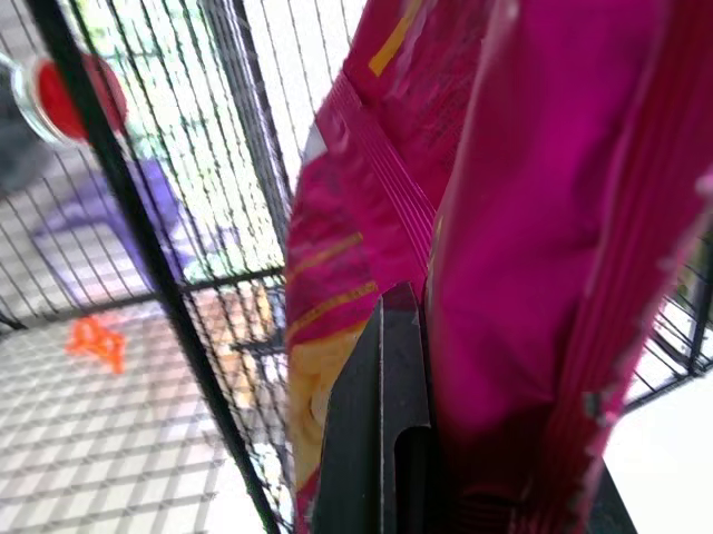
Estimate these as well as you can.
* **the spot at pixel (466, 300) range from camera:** 6.2cm.
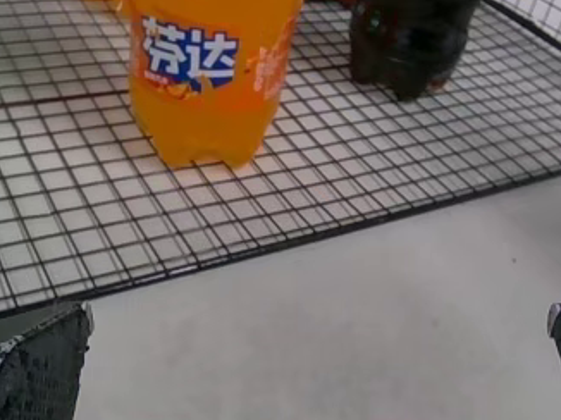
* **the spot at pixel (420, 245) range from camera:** 26.7cm.
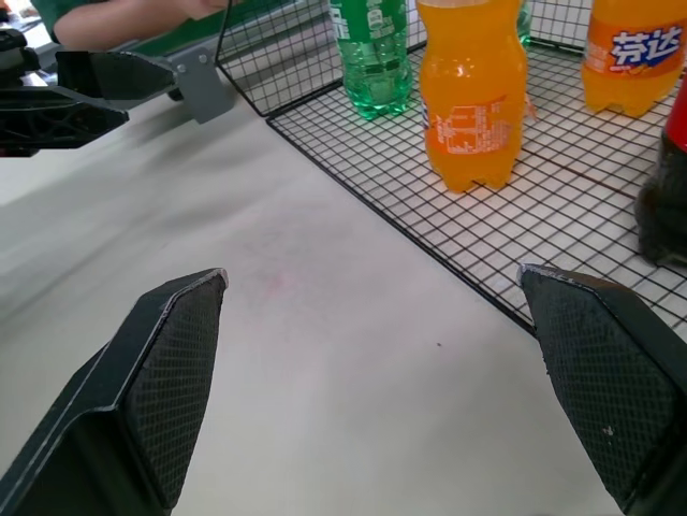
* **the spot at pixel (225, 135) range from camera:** 41.2cm.
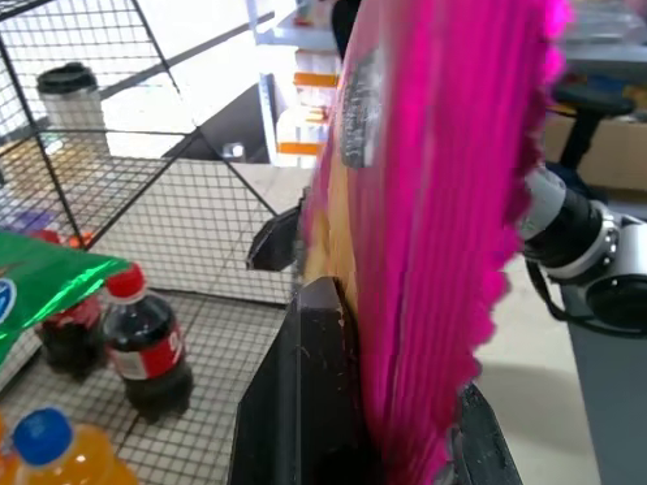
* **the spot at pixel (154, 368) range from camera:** 40.0cm.
